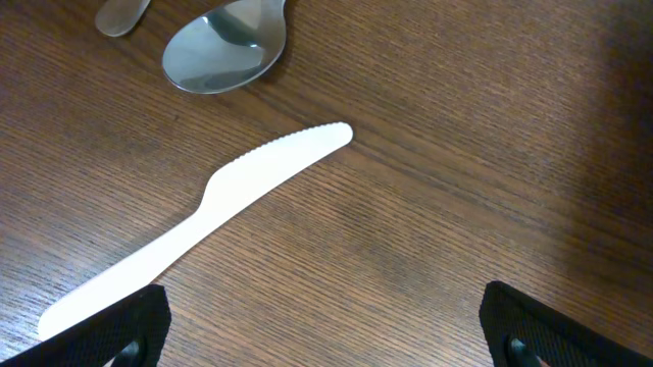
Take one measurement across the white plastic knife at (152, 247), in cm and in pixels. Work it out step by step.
Actual span ≈ 17.1 cm
Endpoints: (39, 328), (328, 124)
Span in the image = √((328 - 39)² + (328 - 124)²) = 354 px
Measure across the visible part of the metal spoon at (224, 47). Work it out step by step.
Actual span ≈ 6.0 cm
Endpoints: (164, 70), (284, 25)
Span in the image = √((284 - 164)² + (70 - 25)²) = 128 px
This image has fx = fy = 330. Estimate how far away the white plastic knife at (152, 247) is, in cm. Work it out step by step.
Depth = focal length · actual span / span in the image = 330 · 17.1 / 354 = 15.9 cm
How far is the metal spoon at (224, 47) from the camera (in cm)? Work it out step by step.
Depth = focal length · actual span / span in the image = 330 · 6.0 / 128 = 15.5 cm
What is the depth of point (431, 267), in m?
0.159
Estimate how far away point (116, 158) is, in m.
0.164
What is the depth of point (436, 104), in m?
0.164
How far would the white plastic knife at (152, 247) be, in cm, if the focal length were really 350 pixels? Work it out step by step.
Depth = focal length · actual span / span in the image = 350 · 17.1 / 354 = 16.9 cm
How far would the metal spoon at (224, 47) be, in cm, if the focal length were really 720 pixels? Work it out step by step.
Depth = focal length · actual span / span in the image = 720 · 6.0 / 128 = 33.8 cm
